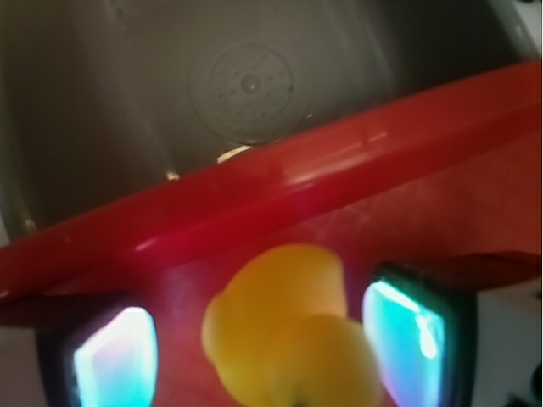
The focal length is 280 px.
- the spot at (x=473, y=101) range from camera (centimeters): 6.1
